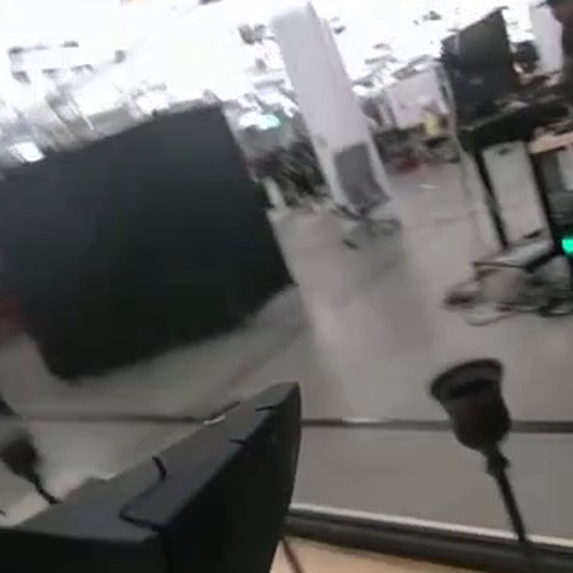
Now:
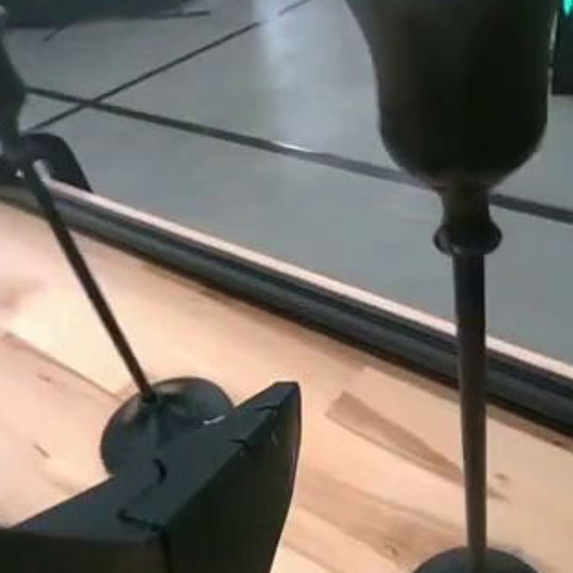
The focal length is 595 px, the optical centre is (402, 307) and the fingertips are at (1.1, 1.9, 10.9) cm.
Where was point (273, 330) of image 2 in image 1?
[404, 569]
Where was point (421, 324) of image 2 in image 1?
[513, 540]
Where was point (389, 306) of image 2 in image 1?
[484, 532]
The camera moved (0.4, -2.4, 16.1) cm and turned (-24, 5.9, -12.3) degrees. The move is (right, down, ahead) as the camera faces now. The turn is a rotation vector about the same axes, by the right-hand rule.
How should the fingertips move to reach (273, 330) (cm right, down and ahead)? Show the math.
Match in image 1: (404, 569)
Lens distortion: small
Without the rotation = (404, 569) rotated by (24, -5.9, 12.3) degrees = (318, 296)
Disparity in x = 318 − 273 = 45 px
Pixels from centre = 318 − 402 = -84 px
Depth = (focal length × move right − pixels from centre × move ahead) ÷ disparity = (595 × 0.4 − (-84) × 16.1) ÷ 45 = (238 − (-1352.4)) ÷ 45 = 1590.4 ÷ 45 = 35.3 cm
Right of the camera = (x − centre x) × depth ÷ focal length = (273 − 402) × 35.3 ÷ 595 = -7.7 cm
Down from the camera = (y − centre y) × depth ÷ focal length = (330 − 307) × 35.3 ÷ 595 = 1.4 cm
From the fingertips = (right, down, depth) − fingertips = (-7.7, 1.4, 35.3) − (1.1, 1.9, 10.9) = (-8.8, -0.5, 24.4) cm
Would the fingertips close on that exact spot? no
